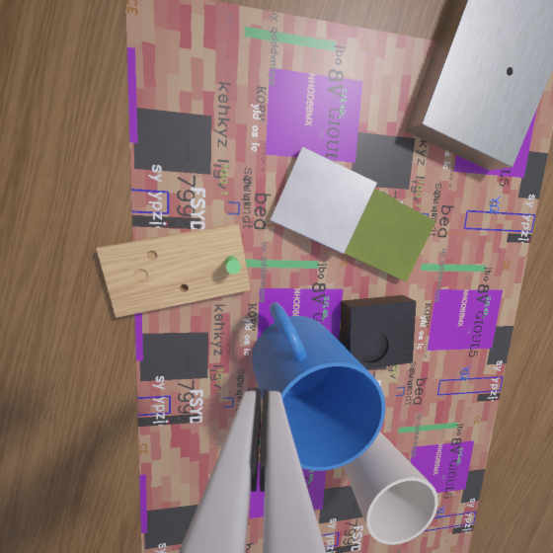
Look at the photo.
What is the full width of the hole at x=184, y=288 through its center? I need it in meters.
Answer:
0.008m
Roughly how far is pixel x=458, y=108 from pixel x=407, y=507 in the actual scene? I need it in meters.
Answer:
0.374m
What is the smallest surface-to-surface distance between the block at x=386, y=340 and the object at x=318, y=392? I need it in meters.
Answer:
0.007m
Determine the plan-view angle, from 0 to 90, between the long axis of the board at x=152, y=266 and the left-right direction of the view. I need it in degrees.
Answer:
9°
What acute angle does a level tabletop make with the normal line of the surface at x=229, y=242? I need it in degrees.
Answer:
90°
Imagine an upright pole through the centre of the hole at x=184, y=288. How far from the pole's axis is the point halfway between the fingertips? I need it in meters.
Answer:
0.045m
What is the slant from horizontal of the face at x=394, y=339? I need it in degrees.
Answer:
0°
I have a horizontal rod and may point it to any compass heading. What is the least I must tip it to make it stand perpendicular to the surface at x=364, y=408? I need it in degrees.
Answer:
0°
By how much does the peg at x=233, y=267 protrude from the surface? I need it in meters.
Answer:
0.026m
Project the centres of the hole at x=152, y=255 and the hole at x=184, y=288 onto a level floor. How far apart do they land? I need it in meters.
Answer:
0.040m
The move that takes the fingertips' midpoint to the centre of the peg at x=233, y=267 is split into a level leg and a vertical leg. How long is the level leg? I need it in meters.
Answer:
0.033m
